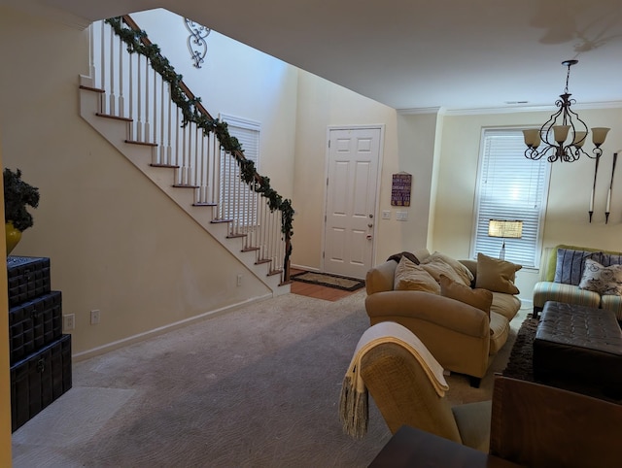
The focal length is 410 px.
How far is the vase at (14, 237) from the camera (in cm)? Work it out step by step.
Edges: (7, 222), (8, 256)
Real size ≈ 19.4 cm
Size in the image = sqrt((8 - 7)^2 + (256 - 222)^2) = 34 px
Distance = focal length * real size / size in the image = 410 * 19.4 / 34 = 233.9 cm
